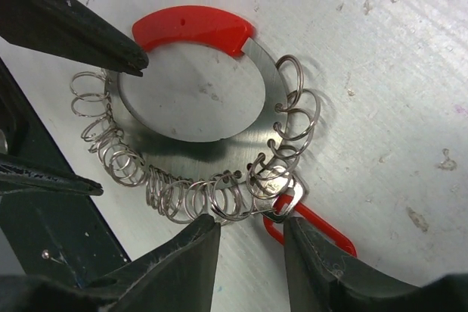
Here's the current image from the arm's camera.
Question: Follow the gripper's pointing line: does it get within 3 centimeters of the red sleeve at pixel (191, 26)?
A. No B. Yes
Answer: A

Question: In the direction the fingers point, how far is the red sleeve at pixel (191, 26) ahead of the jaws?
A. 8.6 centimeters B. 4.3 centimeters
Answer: A

